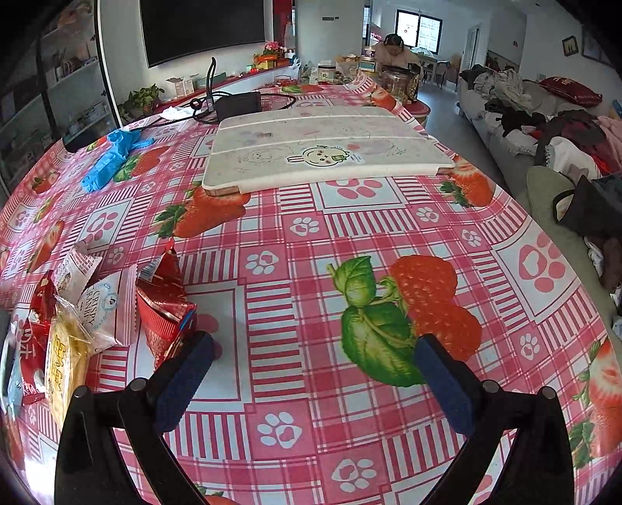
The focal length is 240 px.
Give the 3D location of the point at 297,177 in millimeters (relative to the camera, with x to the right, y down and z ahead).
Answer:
(-12, -71, 184)

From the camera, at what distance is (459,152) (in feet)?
4.80

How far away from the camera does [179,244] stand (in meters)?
0.15

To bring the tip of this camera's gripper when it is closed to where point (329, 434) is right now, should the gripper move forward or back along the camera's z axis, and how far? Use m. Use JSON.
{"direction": "back", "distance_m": 0.042}

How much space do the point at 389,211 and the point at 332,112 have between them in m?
0.20

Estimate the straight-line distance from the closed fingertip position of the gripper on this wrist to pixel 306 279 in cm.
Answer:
3.0

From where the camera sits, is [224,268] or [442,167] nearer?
[224,268]

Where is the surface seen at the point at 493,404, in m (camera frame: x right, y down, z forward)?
(0.057, 0.044, 0.050)

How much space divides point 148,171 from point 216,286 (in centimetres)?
20.7

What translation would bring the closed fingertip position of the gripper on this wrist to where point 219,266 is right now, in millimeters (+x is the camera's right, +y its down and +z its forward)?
(-59, -36, 11)

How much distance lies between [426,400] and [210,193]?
20.5cm

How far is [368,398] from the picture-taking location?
0.10 metres

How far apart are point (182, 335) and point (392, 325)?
0.340 ft

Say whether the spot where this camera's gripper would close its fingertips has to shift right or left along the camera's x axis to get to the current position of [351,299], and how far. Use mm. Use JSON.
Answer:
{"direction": "right", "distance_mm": 19}

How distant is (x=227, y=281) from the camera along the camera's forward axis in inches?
5.26

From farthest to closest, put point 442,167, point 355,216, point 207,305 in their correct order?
point 442,167 > point 355,216 > point 207,305

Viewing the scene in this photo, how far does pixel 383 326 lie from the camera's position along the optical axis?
0.386 ft

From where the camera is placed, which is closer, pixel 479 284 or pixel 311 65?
pixel 479 284

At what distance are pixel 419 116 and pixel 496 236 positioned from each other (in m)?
1.15

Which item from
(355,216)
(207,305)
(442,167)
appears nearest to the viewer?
(207,305)

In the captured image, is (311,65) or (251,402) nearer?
(251,402)

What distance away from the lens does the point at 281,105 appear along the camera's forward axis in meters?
0.33

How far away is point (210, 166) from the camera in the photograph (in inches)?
7.56

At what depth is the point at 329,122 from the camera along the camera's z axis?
0.25 meters

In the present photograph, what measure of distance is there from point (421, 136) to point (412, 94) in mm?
1220

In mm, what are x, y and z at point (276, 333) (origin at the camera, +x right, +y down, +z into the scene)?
(-19, 34, 116)

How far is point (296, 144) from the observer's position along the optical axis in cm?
21.3
